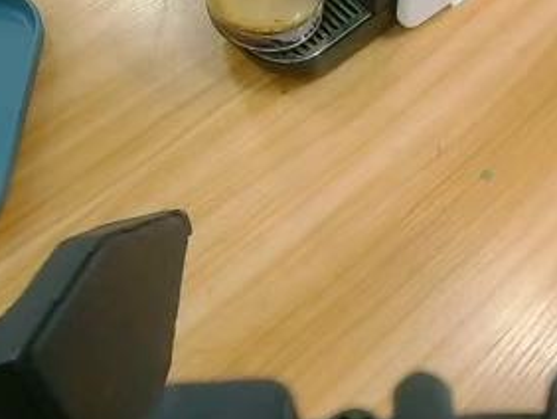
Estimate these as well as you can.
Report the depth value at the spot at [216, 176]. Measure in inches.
14.0 inches
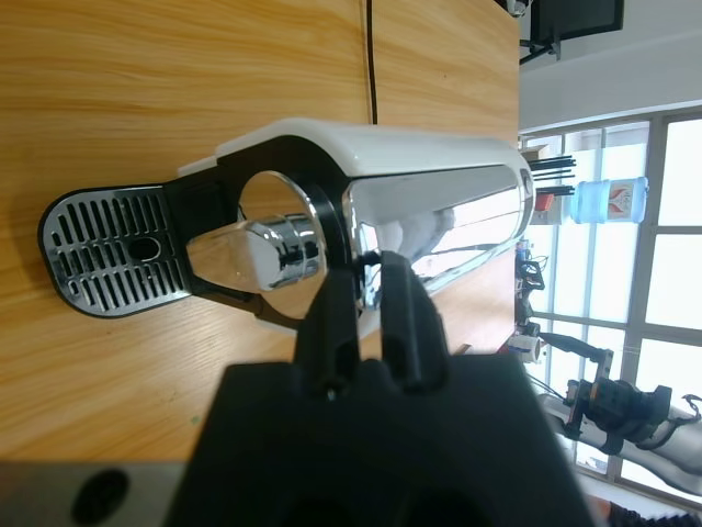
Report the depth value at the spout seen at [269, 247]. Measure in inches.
4.9 inches
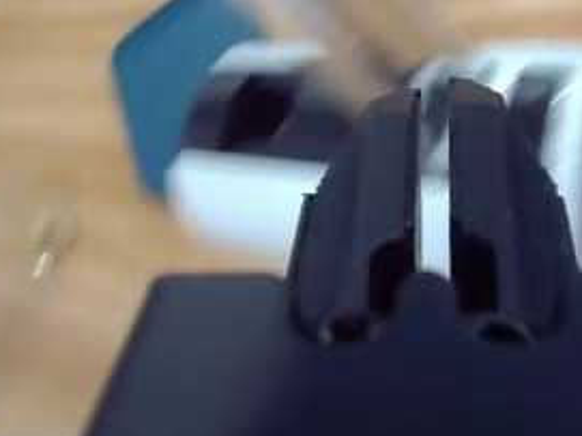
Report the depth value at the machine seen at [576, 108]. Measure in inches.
7.9 inches
